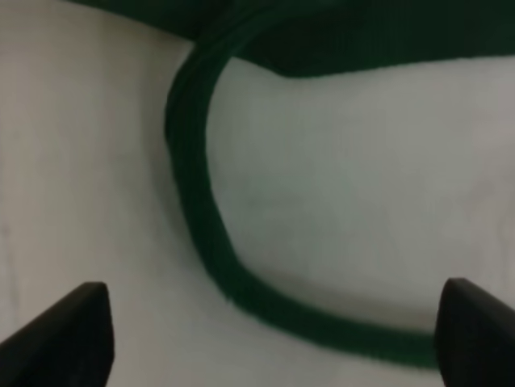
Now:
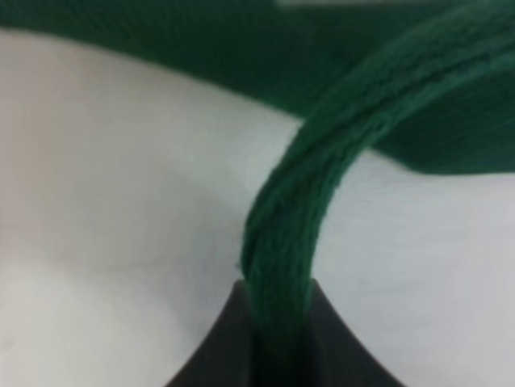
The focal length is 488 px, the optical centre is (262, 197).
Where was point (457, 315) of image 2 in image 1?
[358, 199]
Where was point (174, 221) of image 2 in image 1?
[152, 140]
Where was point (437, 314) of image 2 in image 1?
[344, 199]
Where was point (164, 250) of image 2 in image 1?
[145, 162]
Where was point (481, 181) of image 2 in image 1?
[364, 98]
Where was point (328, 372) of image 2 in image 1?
on the gripper
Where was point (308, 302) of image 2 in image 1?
on the gripper
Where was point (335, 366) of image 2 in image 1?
on the gripper
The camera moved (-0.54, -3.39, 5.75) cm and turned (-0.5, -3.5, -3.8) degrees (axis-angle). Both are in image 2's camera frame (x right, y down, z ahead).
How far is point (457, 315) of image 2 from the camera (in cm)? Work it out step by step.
Match in image 1: (358, 199)
Lens distortion: small
Corrected for the turn = (358, 199) rotated by (0.5, 3.5, 3.8) degrees = (389, 202)
Disparity in y = 202 - 315 = -113 px
Pixels from centre = 202 - 197 = 5 px
Depth = (focal length · move down - pixels from centre · move ahead) / disparity = (488 · (-3.39) - 5 · 5.75) / (-113) = (-1654.32 - 28.75) / (-113) = -1683.07 / (-113) = 14.9 cm
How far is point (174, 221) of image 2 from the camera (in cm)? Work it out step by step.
Match in image 1: (152, 140)
Lens distortion: small
Corrected for the turn = (152, 140) rotated by (0.5, 3.5, 3.8) degrees = (187, 130)
Disparity in y = 130 - 221 = -91 px
Pixels from centre = 130 - 197 = -67 px
Depth = (focal length · move down - pixels from centre · move ahead) / disparity = (488 · (-3.39) - (-67) · 5.75) / (-91) = (-1654.32 - (-385.25)) / (-91) = -1269.07 / (-91) = 13.9 cm
